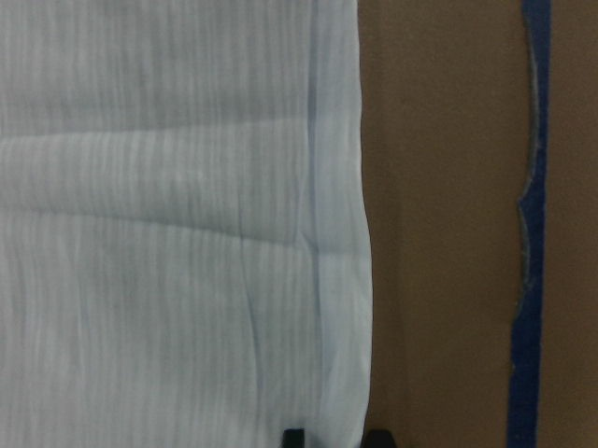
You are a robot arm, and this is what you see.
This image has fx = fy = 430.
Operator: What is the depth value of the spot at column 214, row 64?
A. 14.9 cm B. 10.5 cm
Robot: A.
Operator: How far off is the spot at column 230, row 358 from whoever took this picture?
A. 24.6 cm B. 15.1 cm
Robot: B.
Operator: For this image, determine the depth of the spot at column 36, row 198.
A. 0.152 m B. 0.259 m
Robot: A.
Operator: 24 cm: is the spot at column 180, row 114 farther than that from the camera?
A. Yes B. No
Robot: B.
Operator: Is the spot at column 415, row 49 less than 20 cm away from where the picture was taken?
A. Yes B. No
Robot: A.
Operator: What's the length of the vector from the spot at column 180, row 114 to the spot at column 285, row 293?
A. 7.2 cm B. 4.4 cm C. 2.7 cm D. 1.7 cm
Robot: A.
